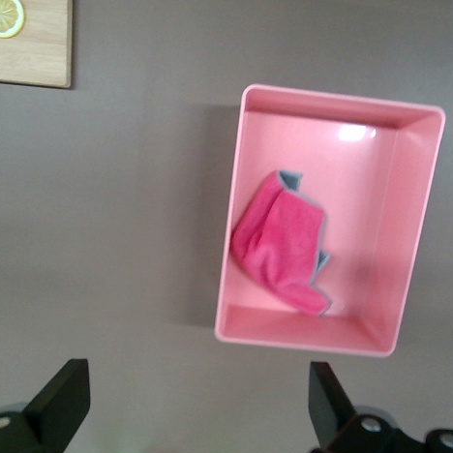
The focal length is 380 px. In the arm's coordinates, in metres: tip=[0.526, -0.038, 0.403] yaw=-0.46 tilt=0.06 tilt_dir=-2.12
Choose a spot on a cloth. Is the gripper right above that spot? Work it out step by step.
Cloth: at (278, 242)
Spot straight below the gripper: (219, 226)
Offset right in the picture ≈ 0.088 m
Offset up in the picture ≈ -0.024 m
Picture right, in the arm's axes = (cos(yaw), sin(yaw)) = (cos(-0.46), sin(-0.46)) = (0.896, -0.444)
Picture up, in the arm's axes = (-sin(yaw), cos(yaw)) = (0.444, 0.896)
Move = offset right × picture right + offset up × picture up = 0.088 × (0.896, -0.444) + (-0.024) × (0.444, 0.896) = (0.068, -0.061) m
New position = tip + move = (0.526, -0.038) + (0.068, -0.061) = (0.594, -0.099) m
Length of the move = √(0.068² + (-0.061)²) = 0.091 m
Lined up (within 0.02 m)? 0.091 ≥ 0.02, so no
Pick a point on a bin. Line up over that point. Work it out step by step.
Bin: at (415, 232)
Spot straight below the gripper: (219, 226)
Offset right in the picture ≈ 0.250 m
Offset up in the picture ≈ 0.003 m
Picture right, in the arm's axes = (cos(yaw), sin(yaw)) = (cos(-0.46), sin(-0.46)) = (0.896, -0.444)
Picture up, in the arm's axes = (-sin(yaw), cos(yaw)) = (0.444, 0.896)
Move = offset right × picture right + offset up × picture up = 0.250 × (0.896, -0.444) + 0.003 × (0.444, 0.896) = (0.225, -0.108) m
New position = tip + move = (0.526, -0.038) + (0.225, -0.108) = (0.751, -0.146) m
Length of the move = √(0.225² + (-0.108)²) = 0.250 m
Already lined up (within 0.02 m)? 0.250 ≥ 0.02, so no
